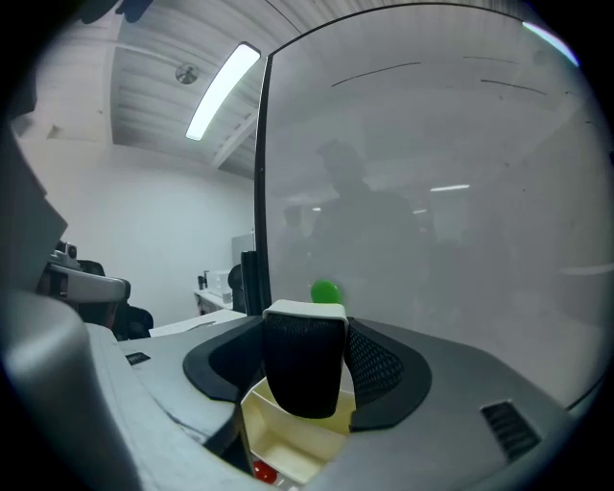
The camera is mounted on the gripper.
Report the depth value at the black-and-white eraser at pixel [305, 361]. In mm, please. Around 79 mm.
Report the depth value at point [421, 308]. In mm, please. Around 94 mm.
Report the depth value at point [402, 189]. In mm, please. Around 106 mm.
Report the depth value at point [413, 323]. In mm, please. Around 96 mm.
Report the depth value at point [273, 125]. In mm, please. Around 190 mm.
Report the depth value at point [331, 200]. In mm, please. Around 139 mm.
